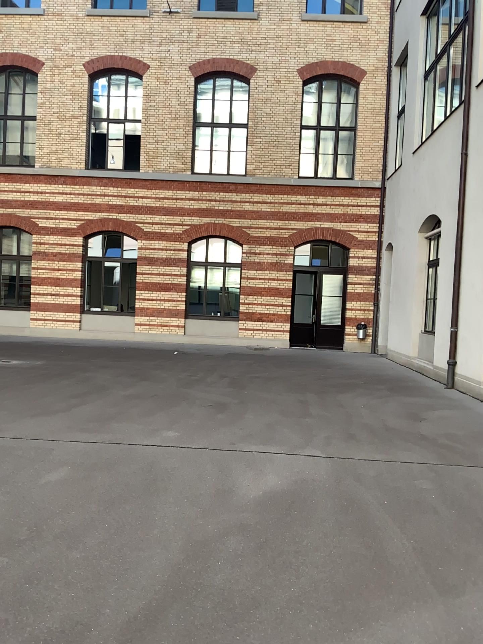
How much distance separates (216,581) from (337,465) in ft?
6.81

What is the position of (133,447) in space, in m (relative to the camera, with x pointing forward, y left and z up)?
(4.65, 0.95, -1.11)

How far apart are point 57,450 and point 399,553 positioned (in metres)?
2.84

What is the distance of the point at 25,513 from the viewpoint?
330 cm

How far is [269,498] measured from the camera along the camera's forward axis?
3.71m

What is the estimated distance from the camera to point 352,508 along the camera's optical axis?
142 inches

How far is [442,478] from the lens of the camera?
14.2 ft

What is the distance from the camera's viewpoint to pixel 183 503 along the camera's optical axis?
3.56 metres

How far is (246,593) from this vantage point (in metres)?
2.55

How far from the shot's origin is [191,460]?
14.5 ft

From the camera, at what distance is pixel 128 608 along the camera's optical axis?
239cm

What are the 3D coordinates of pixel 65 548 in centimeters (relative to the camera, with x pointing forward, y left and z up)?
(289, 96, -123)

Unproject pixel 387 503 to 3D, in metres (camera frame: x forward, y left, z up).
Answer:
(3.73, -1.01, -1.27)

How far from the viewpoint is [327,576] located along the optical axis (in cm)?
273
